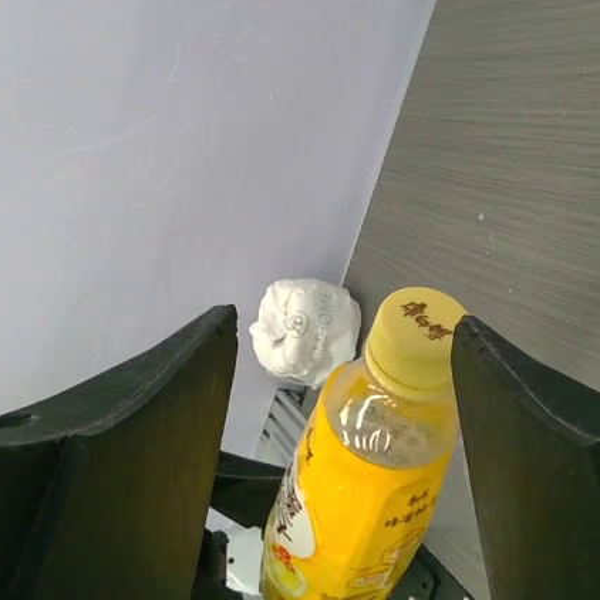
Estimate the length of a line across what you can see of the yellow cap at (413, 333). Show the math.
Actual size ≈ 3.7 cm
Endpoints: (402, 394), (423, 287)
Apparent size = √((423 - 402)² + (394 - 287)²) = 109 px
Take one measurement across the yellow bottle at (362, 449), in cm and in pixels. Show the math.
Actual size ≈ 5.4 cm
Endpoints: (305, 428), (442, 479)
Apparent size = √((442 - 305)² + (479 - 428)²) = 146 px
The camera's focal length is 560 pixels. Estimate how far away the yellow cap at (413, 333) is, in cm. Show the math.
Distance = focal length · actual size / apparent size = 560 · 3.7 / 109 = 19.0 cm
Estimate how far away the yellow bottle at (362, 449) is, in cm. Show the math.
Distance = focal length · actual size / apparent size = 560 · 5.4 / 146 = 20.7 cm
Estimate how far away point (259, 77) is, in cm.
74.6
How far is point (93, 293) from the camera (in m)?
0.712
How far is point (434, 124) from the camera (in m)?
0.722
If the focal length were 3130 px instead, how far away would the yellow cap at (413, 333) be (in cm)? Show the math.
Distance = focal length · actual size / apparent size = 3130 · 3.7 / 109 = 106.2 cm
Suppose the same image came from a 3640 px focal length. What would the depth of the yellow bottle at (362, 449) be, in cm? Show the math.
Distance = focal length · actual size / apparent size = 3640 · 5.4 / 146 = 134.6 cm
